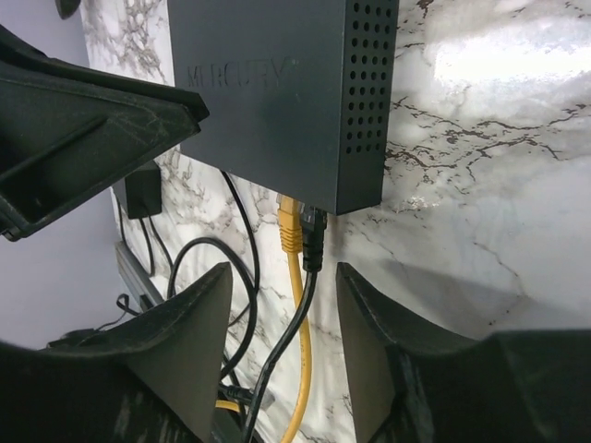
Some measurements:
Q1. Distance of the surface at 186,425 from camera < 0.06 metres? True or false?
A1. false

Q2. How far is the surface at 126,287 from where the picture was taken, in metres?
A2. 0.734

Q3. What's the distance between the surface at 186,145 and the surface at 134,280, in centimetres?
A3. 47.6

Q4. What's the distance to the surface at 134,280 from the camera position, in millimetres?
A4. 636

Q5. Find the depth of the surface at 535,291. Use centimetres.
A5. 10.7

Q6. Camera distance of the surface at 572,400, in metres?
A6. 0.030

